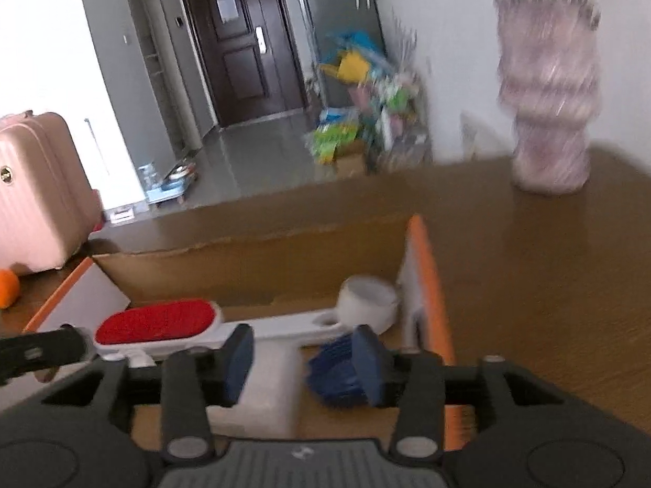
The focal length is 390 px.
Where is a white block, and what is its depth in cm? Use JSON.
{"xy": [269, 392], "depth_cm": 21.6}
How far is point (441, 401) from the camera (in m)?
0.071
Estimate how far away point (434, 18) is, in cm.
135.8
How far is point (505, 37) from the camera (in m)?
0.364
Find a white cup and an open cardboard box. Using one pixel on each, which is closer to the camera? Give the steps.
White cup: pixel (368, 301), depth ≈ 27.5 cm
Open cardboard box: pixel (423, 262), depth ≈ 24.6 cm
Compare the depths: 24.6 < 27.5
Answer: open cardboard box
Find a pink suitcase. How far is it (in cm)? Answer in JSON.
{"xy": [10, 199], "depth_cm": 44.6}
